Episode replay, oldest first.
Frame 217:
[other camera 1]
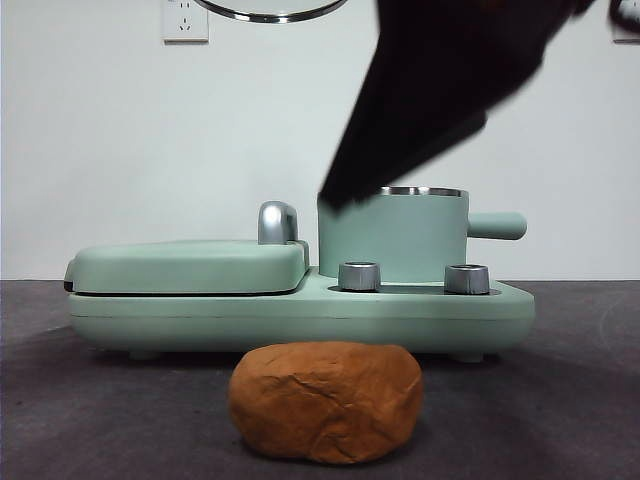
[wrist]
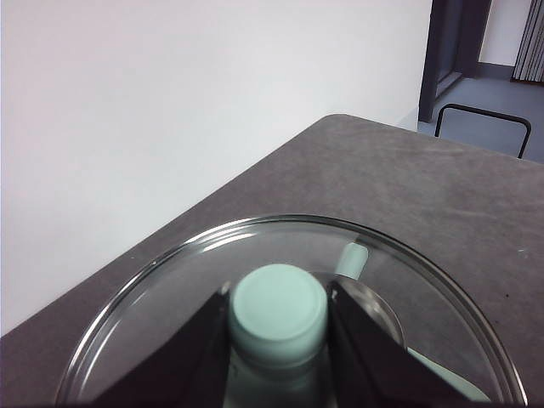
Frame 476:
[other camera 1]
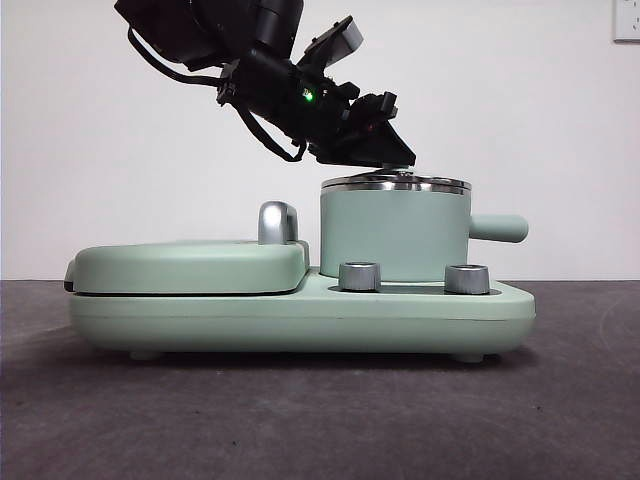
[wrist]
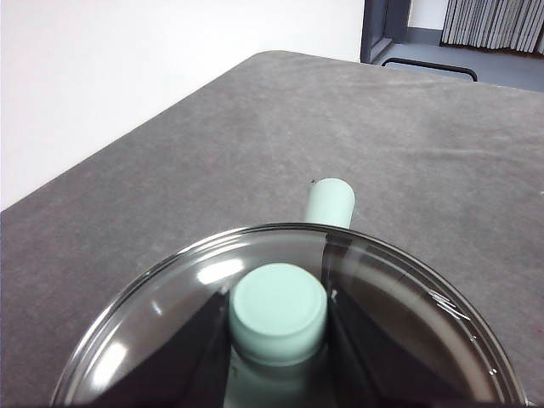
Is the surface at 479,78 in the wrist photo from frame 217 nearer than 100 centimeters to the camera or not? Nope
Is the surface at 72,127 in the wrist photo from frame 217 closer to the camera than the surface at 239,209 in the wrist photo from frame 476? Nope
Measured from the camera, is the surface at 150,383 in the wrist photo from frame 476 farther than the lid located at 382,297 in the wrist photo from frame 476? Nope
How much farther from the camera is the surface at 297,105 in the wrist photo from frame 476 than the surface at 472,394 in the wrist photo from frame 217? 48.0 centimeters
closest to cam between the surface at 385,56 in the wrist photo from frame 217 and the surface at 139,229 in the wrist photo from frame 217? The surface at 139,229 in the wrist photo from frame 217
